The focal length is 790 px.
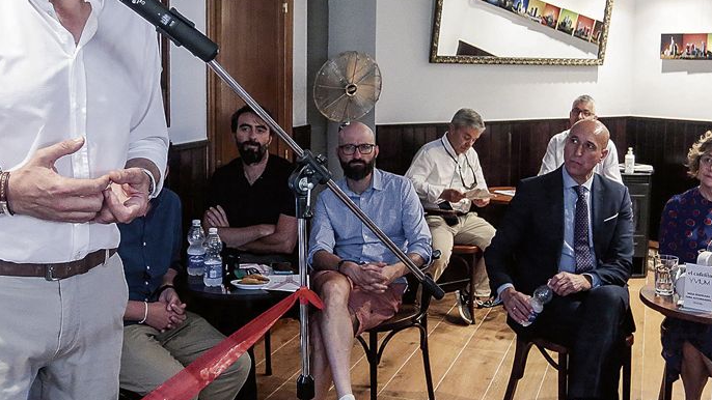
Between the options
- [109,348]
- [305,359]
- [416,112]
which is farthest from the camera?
[416,112]

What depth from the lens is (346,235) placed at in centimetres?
380

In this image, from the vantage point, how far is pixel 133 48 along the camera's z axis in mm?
1494

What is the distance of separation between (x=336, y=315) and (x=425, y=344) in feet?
2.12

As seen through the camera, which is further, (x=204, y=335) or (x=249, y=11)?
(x=249, y=11)

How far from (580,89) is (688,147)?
43.7 inches

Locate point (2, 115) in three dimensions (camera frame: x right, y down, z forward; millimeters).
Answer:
(-566, -138, 1303)

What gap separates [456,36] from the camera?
257 inches

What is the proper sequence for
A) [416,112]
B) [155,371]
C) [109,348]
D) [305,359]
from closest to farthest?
[109,348] < [305,359] < [155,371] < [416,112]

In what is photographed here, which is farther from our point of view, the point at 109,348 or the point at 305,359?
the point at 305,359

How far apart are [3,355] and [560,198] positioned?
8.55 ft

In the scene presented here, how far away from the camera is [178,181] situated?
438cm

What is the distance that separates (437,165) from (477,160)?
0.59 meters

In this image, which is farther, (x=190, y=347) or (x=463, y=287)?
(x=463, y=287)

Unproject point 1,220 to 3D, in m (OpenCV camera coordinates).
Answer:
(-0.57, 0.03, 1.31)

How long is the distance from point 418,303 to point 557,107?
3944 mm

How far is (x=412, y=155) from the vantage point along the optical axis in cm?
644

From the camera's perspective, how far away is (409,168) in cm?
589

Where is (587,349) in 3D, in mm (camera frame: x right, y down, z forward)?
(900, 579, 3067)

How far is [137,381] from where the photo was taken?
2.93 metres

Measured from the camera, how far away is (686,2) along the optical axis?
7.06 m

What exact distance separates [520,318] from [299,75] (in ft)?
10.7

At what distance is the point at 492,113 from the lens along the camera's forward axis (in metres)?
6.85
